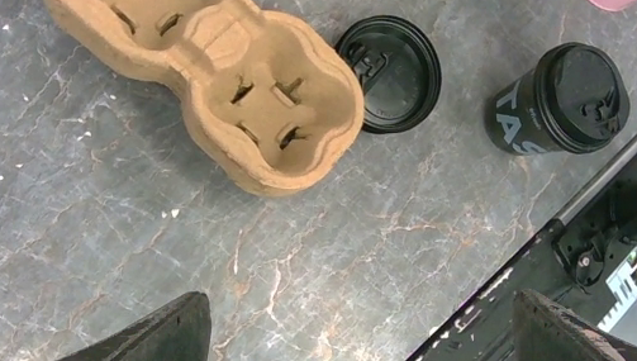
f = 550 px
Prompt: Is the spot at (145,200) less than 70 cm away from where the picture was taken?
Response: Yes

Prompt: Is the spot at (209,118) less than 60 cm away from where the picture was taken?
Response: Yes

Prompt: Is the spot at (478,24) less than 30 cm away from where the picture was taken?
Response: No

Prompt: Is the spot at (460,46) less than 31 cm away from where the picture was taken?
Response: No

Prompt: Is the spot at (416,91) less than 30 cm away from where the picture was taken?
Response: No

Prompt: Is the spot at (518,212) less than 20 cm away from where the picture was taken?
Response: No

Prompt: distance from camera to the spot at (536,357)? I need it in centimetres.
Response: 12.0 cm

